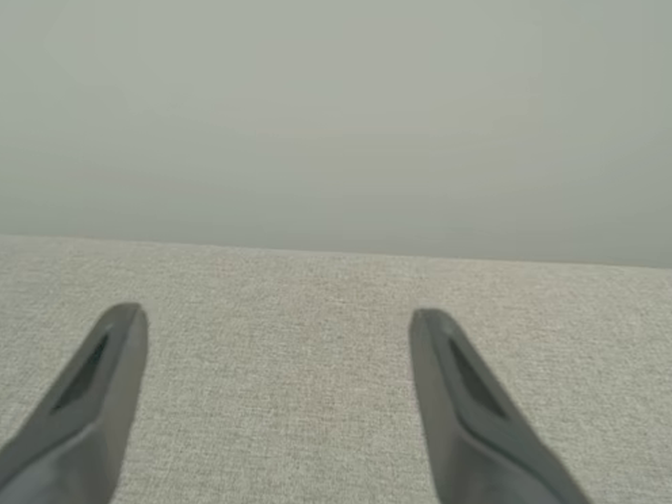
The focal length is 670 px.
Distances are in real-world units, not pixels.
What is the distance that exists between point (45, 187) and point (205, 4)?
0.28 metres

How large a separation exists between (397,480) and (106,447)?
22.9 centimetres

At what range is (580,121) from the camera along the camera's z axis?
62.8 cm

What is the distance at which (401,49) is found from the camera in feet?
1.99

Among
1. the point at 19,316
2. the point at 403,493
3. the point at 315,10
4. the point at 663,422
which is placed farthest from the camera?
the point at 315,10

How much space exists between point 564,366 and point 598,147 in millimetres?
332

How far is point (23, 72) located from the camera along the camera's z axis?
2.127ft

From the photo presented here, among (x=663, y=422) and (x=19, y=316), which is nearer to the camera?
(x=663, y=422)

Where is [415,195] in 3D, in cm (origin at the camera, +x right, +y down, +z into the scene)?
(7.7, -5.6, 68.0)

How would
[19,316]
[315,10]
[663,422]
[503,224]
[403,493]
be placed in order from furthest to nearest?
[503,224]
[315,10]
[19,316]
[663,422]
[403,493]

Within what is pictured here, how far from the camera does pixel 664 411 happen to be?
0.34 m

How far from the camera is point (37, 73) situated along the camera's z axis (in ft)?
2.12

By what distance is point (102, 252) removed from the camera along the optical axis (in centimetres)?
46.4

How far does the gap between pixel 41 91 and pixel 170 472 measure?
20.19 inches

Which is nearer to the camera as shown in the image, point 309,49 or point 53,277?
point 53,277

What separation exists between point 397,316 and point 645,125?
1.171ft

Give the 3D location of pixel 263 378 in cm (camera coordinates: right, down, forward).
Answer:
(-3.8, 6.6, 34.2)

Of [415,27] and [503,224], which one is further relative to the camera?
[503,224]

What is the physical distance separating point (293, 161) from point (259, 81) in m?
0.09

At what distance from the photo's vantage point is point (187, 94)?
2.119 feet

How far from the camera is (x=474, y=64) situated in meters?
0.61

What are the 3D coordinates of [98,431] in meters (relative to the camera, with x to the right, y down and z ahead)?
(-0.030, 0.023, 0.080)

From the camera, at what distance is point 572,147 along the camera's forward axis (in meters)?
0.64
